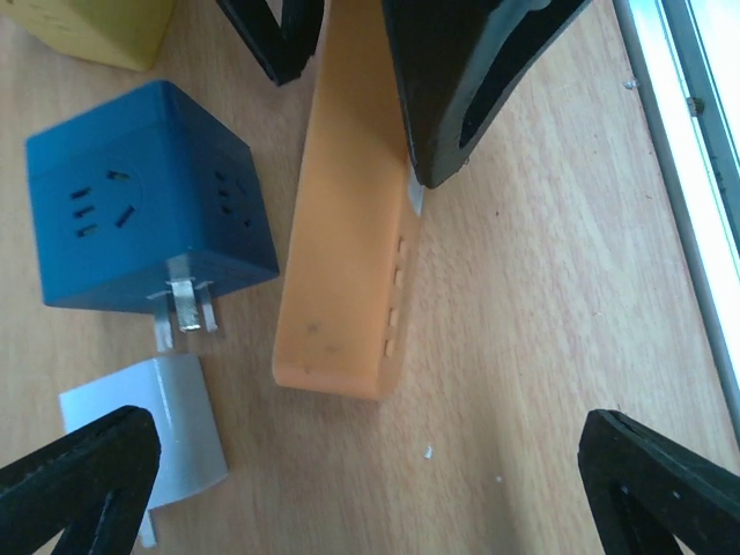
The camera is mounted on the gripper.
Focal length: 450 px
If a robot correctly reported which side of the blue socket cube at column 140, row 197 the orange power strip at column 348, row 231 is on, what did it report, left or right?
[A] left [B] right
B
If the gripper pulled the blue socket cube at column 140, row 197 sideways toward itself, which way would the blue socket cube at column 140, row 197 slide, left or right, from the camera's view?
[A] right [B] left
A
